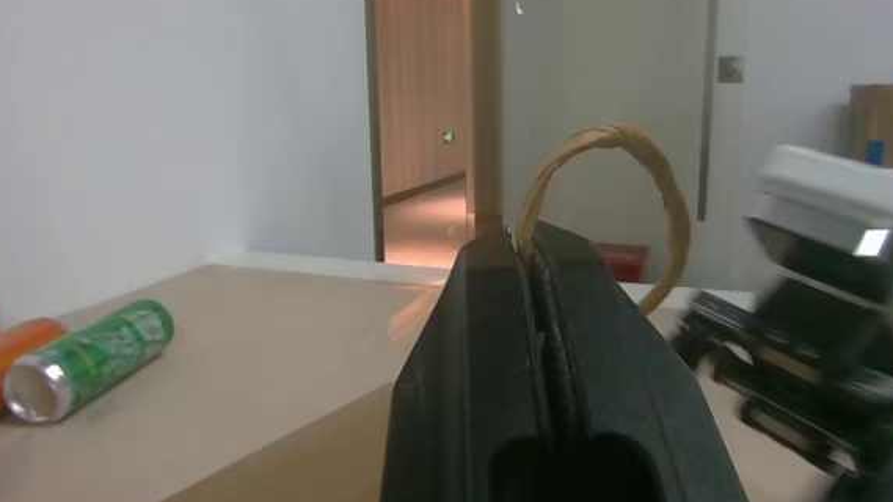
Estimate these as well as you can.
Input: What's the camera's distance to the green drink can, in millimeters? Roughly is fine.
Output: I'd estimate 459 mm.
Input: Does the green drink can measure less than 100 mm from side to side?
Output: Yes.
